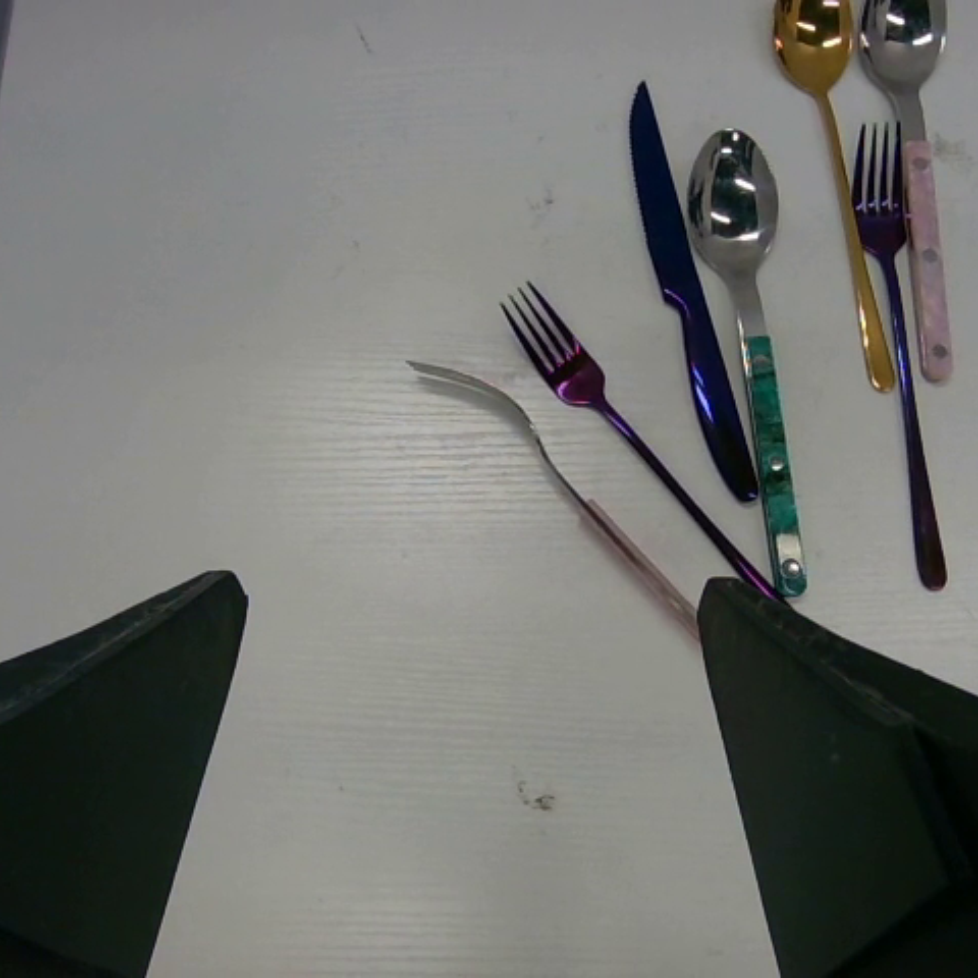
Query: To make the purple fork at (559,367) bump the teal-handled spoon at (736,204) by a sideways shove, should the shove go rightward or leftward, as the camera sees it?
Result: Rightward
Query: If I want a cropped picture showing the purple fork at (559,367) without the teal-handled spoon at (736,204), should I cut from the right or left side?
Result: Right
